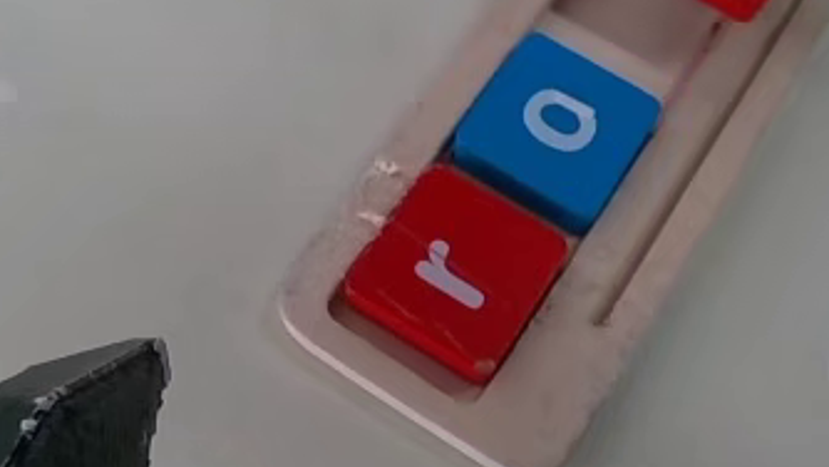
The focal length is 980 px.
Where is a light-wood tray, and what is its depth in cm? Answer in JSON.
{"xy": [721, 75], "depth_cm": 19.4}
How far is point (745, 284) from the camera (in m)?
0.185
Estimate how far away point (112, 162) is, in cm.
17.8
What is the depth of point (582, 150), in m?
0.182
